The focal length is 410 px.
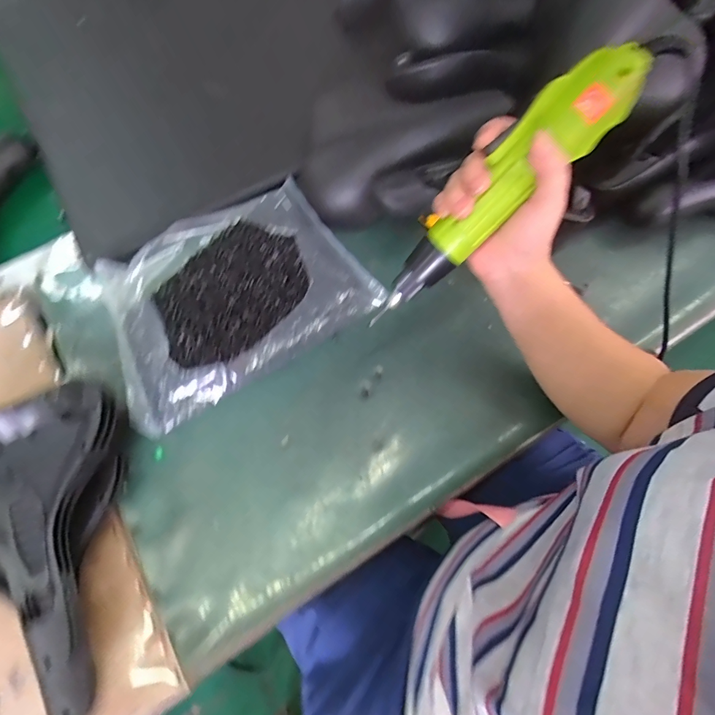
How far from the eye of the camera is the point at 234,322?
48.1 cm

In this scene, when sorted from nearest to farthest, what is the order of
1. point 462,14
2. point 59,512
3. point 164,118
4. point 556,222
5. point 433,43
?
point 556,222
point 59,512
point 462,14
point 433,43
point 164,118

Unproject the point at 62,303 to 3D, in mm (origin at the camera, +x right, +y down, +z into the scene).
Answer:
(-373, -69, 520)

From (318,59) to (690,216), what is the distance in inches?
19.98

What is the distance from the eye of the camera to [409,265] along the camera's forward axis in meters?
0.36

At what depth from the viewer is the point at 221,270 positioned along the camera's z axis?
50.4cm

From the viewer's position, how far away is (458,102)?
0.40m

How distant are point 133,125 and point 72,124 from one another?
101 millimetres

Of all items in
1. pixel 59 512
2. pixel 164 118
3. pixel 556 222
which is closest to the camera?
pixel 556 222

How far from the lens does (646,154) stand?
0.45 meters

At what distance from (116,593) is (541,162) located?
1.726 ft

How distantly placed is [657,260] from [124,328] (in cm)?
65.9

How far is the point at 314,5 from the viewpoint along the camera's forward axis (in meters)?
0.58

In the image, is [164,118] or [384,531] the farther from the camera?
[164,118]

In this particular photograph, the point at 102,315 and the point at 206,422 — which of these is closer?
the point at 206,422

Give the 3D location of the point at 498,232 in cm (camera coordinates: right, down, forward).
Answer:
(11.5, -10.2, 33.5)

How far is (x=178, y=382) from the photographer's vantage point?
0.45m

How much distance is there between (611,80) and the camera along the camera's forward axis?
0.27 m

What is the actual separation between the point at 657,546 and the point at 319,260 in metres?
0.41

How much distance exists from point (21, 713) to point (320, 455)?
346 millimetres

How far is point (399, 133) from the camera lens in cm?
44.0

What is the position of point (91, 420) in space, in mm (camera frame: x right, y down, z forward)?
(-249, 60, 385)

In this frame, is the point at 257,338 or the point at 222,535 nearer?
the point at 222,535
